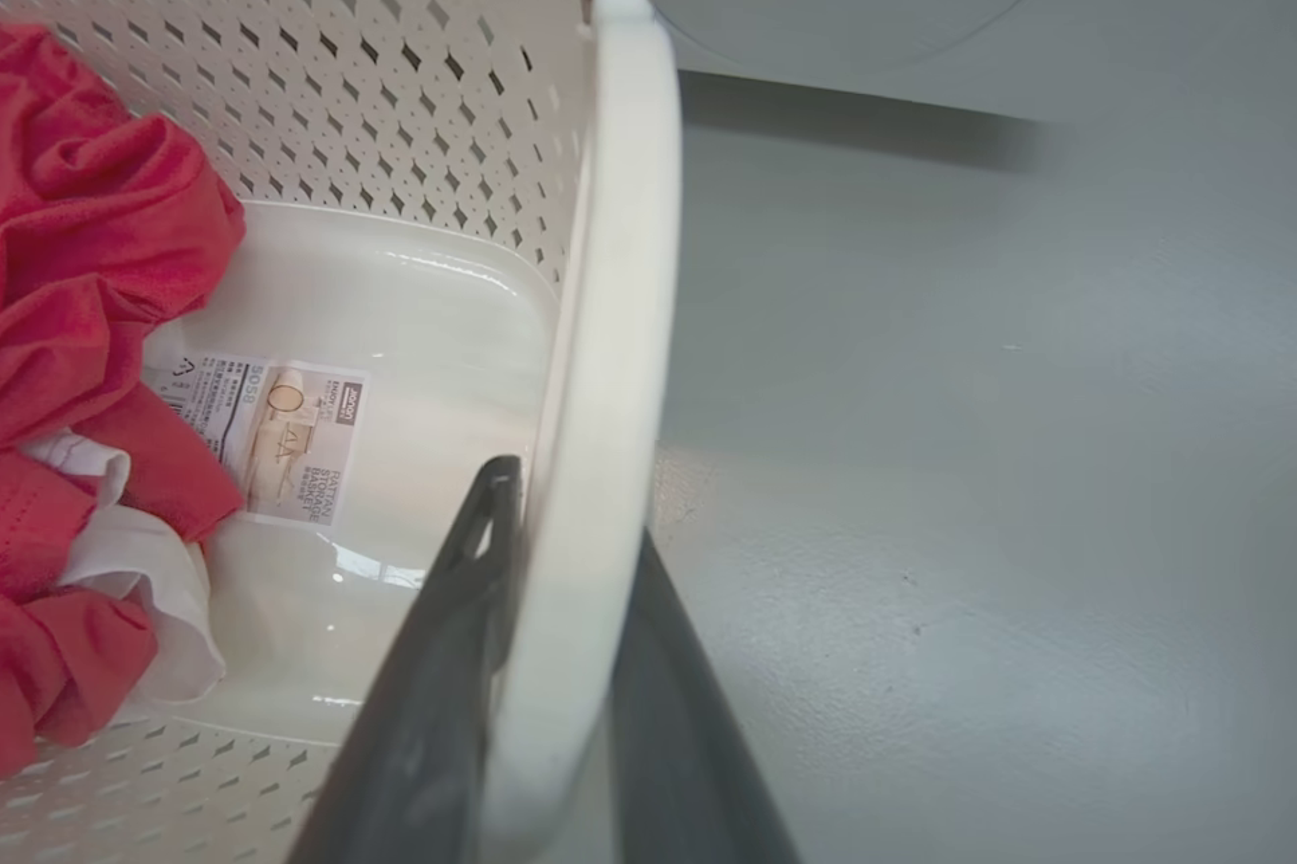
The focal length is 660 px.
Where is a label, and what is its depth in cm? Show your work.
Position in the image: (274, 412)
Edges: (244, 509), (259, 359)
Apparent size = √((259 − 244)² + (509 − 359)²) = 151 px
Physical size ≈ 5.0 cm
Depth = focal length × physical size / apparent size = 660 × 5.0 / 151 = 21.9 cm
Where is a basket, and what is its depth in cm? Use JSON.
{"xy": [411, 74], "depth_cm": 17.6}
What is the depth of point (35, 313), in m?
0.152
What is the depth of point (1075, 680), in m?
0.190
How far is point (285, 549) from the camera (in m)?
0.208
